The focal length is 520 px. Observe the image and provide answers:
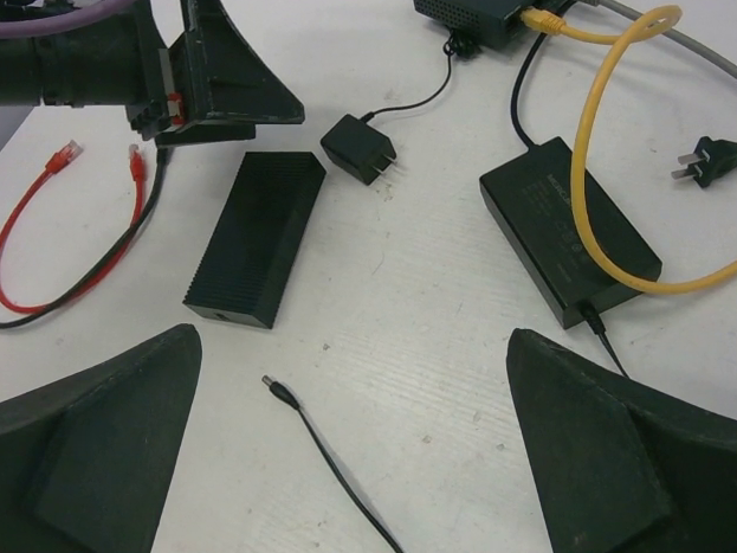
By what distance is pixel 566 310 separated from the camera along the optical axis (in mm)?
281

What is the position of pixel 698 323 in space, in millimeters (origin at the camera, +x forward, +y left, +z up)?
(286, -184, -26)

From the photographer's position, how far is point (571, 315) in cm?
29.0

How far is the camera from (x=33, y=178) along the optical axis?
0.568m

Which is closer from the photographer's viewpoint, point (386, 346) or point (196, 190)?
point (386, 346)

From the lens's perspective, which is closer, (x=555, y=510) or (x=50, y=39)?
(x=555, y=510)

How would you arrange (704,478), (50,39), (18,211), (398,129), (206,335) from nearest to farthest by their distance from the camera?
(704,478)
(50,39)
(206,335)
(398,129)
(18,211)

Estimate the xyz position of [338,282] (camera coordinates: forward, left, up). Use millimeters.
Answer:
(375, 22, -4)

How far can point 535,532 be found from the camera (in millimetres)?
268

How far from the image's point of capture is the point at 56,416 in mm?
81

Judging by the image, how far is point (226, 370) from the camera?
14.70 inches

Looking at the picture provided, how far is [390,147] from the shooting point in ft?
1.285

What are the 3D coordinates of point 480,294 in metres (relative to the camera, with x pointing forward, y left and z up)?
(0.335, -0.073, -0.012)

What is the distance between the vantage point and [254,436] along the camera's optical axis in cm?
34.3

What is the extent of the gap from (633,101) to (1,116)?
2.378 ft

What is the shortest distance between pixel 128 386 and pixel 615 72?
0.395m

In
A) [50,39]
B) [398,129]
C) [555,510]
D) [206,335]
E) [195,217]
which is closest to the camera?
[555,510]

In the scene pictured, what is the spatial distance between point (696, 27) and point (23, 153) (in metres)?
0.688

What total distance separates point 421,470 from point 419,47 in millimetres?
351

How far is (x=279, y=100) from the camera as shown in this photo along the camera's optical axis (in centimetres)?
34.6

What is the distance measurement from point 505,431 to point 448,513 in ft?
0.182

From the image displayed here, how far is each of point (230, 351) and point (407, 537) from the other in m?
0.180

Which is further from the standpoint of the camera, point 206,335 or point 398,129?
point 398,129
